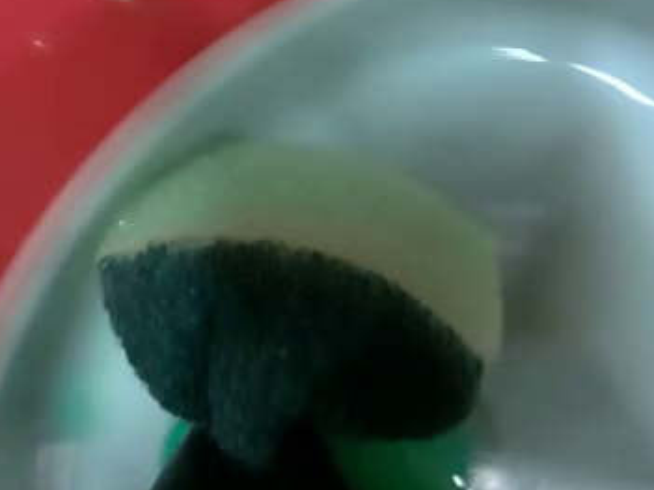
1. Can you tell how far the sponge at [300, 321] is from the camera? A rough figure will do.
Maybe 89 millimeters.
2. Please tell me the depth of point [414, 13] as seen from the camera. A rough figure will do.
The depth is 97 millimeters.
3. Give the depth of point [416, 155] relative to the camera. A rough figure will do.
It's roughly 104 millimeters from the lens.
4. What depth does the camera see point [496, 112] at? A rough figure will do.
106 millimeters, roughly.
5. More than 220 millimeters between the camera and point [487, 49]? Yes or no?
no
6. How far does the camera sit from point [381, 403]? A rough figure will do.
The depth is 97 millimeters.
